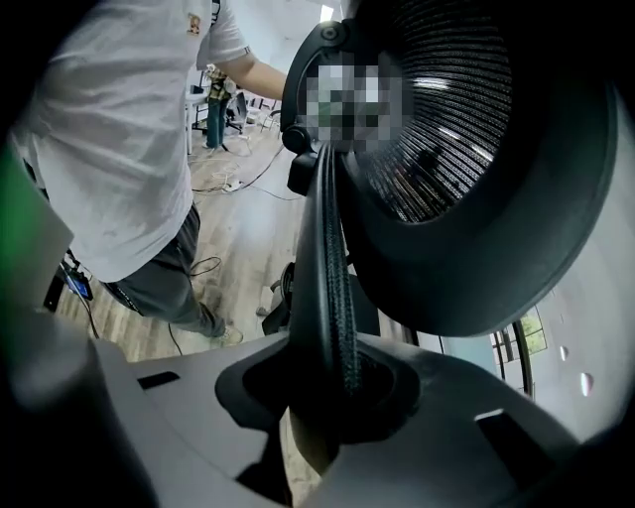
Q: how much further is point <295, 230> than point <224, 268> from the cam
A: 0.52 m
Q: From where this photo was taken, how far away is point <225, 143>?
A: 2.04 m
Q: Guess how far point <221, 171> is from the lens.
A: 1.64 m
Q: What depth would a depth sensor at the camera report for point <287, 205>?
A: 1.78 m
Q: Point <224, 322> or point <205, 218>: which one is farther away from the camera?
A: Point <205, 218>
Q: What's the 3D distance point <224, 268> to point <221, 171>?
A: 1.45 m
